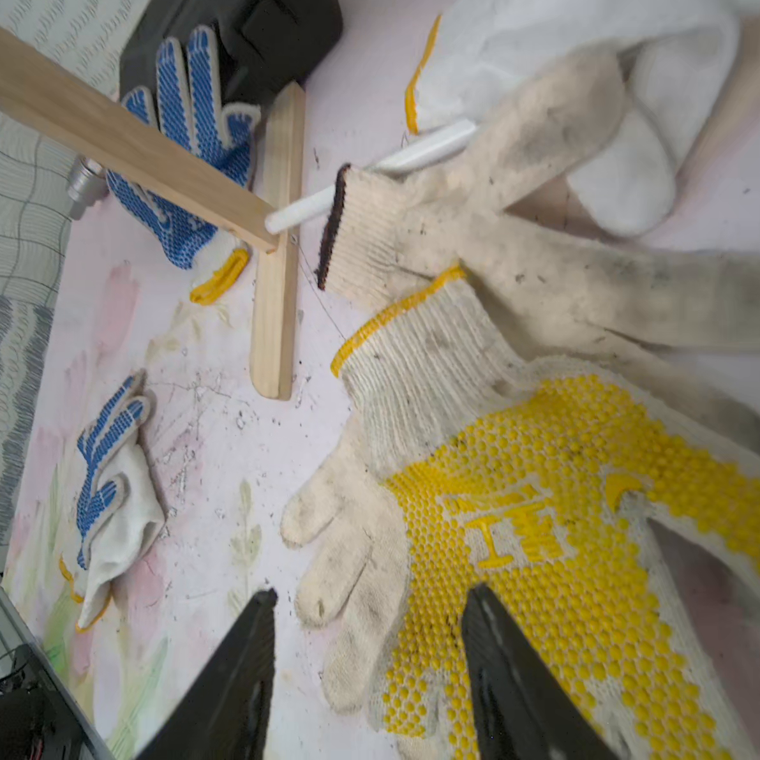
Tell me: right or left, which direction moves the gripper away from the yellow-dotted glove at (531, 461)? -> left
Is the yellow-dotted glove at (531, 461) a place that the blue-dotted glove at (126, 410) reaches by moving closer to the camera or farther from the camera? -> closer
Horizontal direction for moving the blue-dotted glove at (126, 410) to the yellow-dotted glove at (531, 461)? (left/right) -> right
